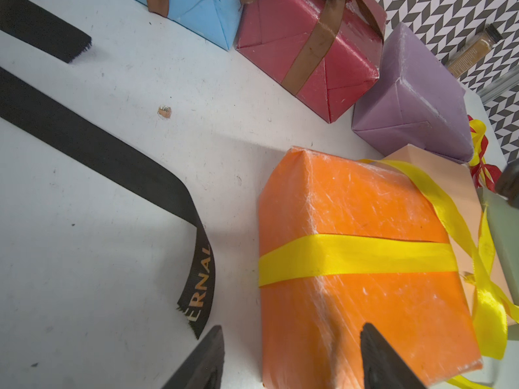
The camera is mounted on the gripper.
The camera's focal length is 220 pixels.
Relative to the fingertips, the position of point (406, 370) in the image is lower.
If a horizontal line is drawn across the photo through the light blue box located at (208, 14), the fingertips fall below it.
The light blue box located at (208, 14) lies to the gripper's left.
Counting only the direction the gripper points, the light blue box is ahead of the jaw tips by 0.190 m.
